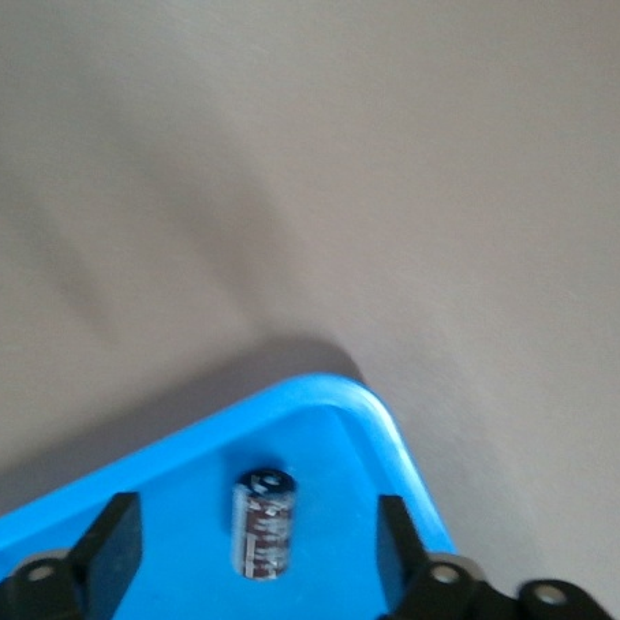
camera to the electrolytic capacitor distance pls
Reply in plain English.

24.8 cm.

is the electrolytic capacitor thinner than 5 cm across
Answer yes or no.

Yes.

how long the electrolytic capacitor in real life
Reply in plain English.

5.2 cm, roughly.

